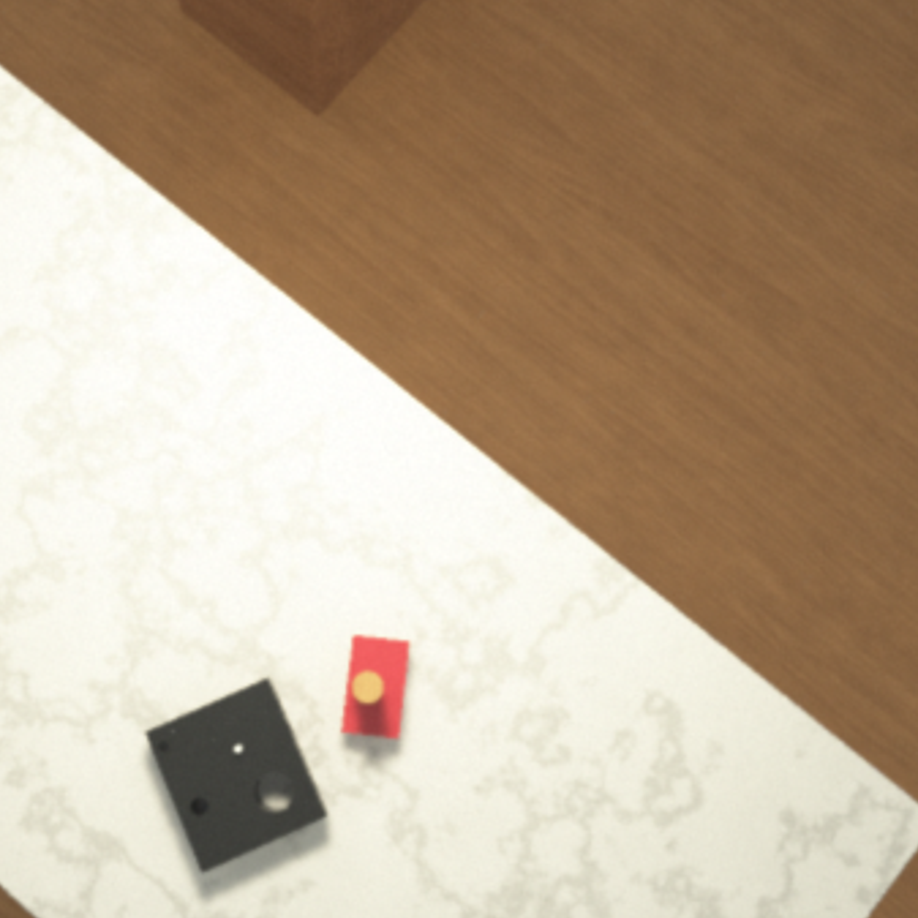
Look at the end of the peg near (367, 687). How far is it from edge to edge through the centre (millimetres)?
25
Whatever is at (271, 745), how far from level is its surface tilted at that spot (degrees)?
0
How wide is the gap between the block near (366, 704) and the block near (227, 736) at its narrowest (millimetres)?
38
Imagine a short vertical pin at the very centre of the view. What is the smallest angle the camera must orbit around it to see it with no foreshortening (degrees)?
75
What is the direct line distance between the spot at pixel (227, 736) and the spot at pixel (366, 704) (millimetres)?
122
